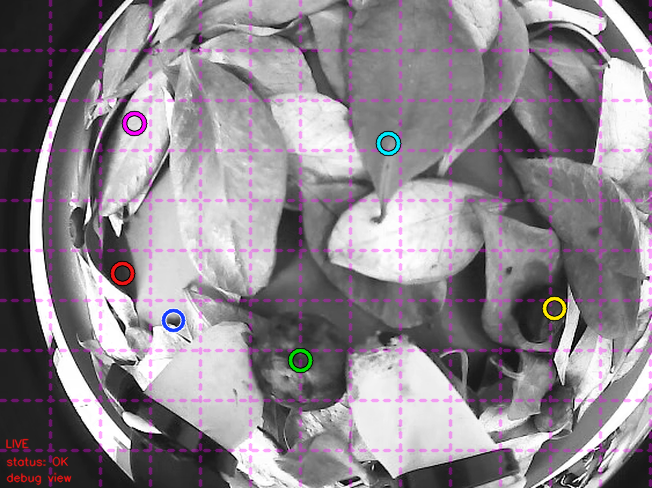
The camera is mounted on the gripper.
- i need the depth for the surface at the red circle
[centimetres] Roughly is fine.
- Around 12cm.
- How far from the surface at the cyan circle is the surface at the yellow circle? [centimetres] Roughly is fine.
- Around 6cm.
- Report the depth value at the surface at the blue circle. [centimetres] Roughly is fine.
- Around 12cm.
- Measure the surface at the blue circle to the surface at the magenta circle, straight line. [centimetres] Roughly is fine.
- Around 6cm.
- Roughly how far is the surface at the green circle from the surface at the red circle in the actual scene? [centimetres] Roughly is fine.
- Around 6cm.
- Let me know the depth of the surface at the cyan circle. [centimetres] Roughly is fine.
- Around 10cm.
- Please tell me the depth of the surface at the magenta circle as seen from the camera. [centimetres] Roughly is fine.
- Around 11cm.
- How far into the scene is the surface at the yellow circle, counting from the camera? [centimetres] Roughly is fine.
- Around 11cm.
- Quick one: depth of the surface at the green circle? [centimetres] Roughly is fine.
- Around 9cm.
